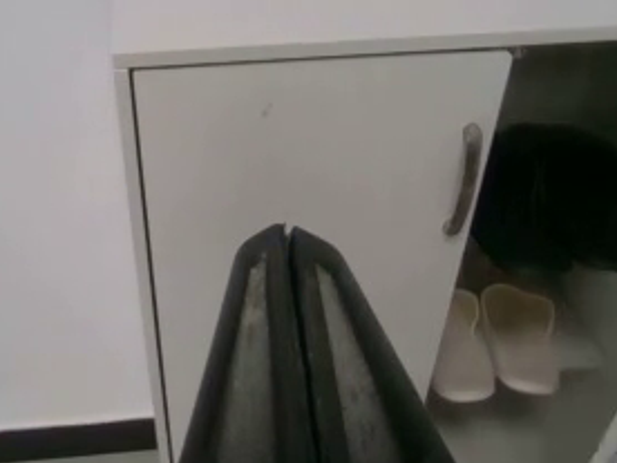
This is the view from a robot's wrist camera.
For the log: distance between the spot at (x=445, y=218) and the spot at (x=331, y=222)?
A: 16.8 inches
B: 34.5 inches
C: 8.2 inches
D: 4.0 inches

D

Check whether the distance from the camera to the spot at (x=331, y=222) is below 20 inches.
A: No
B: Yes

A

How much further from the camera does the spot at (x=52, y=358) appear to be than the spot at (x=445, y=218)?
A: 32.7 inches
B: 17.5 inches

B

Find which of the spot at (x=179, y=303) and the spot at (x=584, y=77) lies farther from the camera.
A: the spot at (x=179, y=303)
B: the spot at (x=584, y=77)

B

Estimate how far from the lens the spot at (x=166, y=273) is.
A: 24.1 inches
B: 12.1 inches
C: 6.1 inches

A

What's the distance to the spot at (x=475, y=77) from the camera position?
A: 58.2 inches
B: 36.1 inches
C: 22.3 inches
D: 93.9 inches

C

